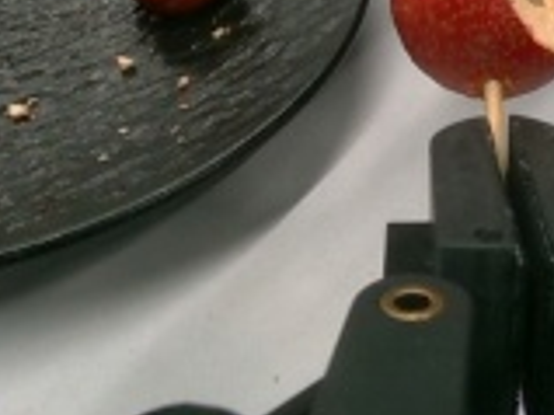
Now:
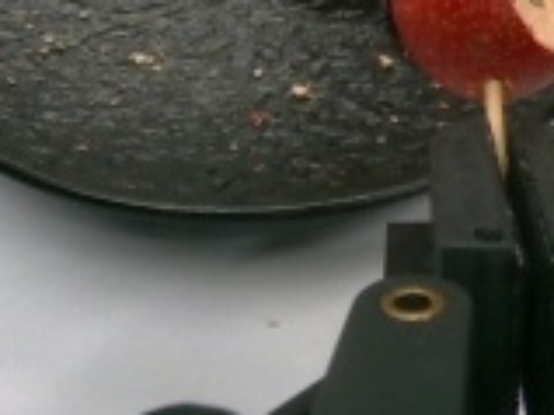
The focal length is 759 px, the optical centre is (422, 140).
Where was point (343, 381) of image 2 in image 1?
on the gripper
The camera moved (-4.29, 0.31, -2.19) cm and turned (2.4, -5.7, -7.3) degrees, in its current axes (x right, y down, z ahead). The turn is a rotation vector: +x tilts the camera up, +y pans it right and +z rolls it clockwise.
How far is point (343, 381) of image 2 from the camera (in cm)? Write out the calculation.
Same point in image 1: it moves with the camera, so can't triangulate
Depth ≈ 6.1 cm
